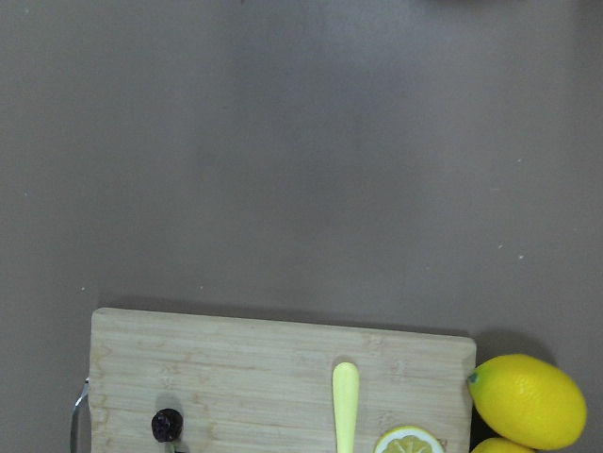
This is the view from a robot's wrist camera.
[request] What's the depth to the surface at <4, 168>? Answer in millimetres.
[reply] 404
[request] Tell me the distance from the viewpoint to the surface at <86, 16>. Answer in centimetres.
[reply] 39.7
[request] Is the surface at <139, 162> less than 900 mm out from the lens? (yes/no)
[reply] Yes
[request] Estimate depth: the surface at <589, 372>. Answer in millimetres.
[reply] 372
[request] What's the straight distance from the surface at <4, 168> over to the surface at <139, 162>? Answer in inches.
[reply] 5.1
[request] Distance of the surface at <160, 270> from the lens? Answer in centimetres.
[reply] 39.6
